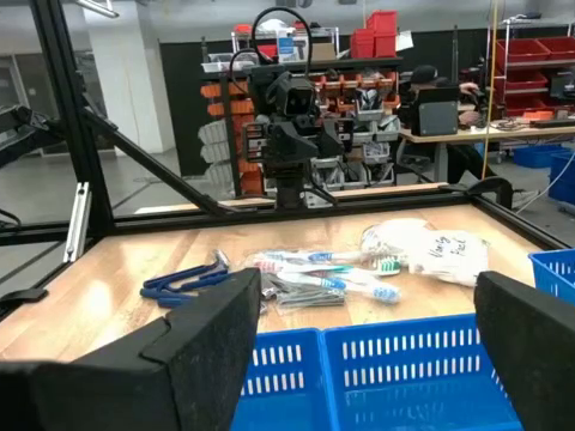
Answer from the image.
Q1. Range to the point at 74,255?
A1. Its depth is about 0.68 meters.

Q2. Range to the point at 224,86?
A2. Its depth is about 2.71 meters.

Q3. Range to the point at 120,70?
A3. Its depth is about 5.12 meters.

